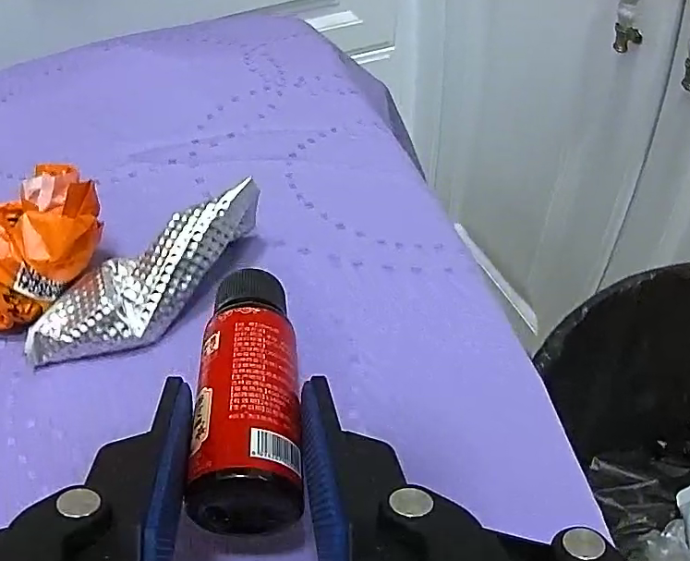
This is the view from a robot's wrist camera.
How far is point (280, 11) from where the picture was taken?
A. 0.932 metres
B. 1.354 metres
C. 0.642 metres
C
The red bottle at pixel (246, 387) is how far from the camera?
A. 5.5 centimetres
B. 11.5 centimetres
B
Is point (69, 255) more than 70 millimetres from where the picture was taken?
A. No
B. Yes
B
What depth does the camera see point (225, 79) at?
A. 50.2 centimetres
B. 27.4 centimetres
B
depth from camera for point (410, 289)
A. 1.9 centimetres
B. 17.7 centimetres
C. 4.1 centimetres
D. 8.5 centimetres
B
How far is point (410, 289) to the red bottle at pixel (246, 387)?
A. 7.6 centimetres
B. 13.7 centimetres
A
